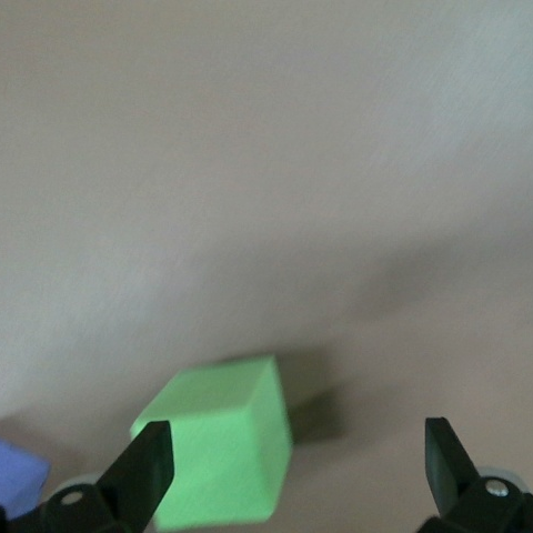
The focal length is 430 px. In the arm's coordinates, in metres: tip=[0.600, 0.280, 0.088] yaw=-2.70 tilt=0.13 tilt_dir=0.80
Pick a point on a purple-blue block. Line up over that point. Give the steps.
Purple-blue block: pixel (9, 476)
Where the gripper would land: (328, 345)
Error right in the image ≈ -0.201 m
Error up in the image ≈ -0.086 m
Image right, in the arm's axes = (cos(yaw), sin(yaw)) = (cos(-2.70), sin(-2.70)) = (-0.904, -0.427)
Image up, in the arm's axes = (-sin(yaw), cos(yaw)) = (0.427, -0.904)
Move = error right × image right + error up × image up = -0.201 × (-0.904, -0.427) + (-0.086) × (0.427, -0.904) = (0.145, 0.164) m
Goal = tip + move = (0.600, 0.280) + (0.145, 0.164) = (0.745, 0.444) m
Distance to move = √(0.145² + 0.164²) = 0.219 m
Already lined up (within 0.02 m)? 0.219 ≥ 0.02, so no
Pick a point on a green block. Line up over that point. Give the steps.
Green block: pixel (223, 410)
Where the gripper would land: (328, 345)
Error right in the image ≈ -0.045 m
Error up in the image ≈ -0.016 m
Image right, in the arm's axes = (cos(yaw), sin(yaw)) = (cos(-2.70), sin(-2.70)) = (-0.904, -0.427)
Image up, in the arm's axes = (-sin(yaw), cos(yaw)) = (0.427, -0.904)
Move = error right × image right + error up × image up = -0.045 × (-0.904, -0.427) + (-0.016) × (0.427, -0.904) = (0.034, 0.034) m
Goal = tip + move = (0.600, 0.280) + (0.034, 0.034) = (0.634, 0.314) m
Distance to move = √(0.034² + 0.034²) = 0.048 m
Already lined up (within 0.02 m)? 0.048 ≥ 0.02, so no
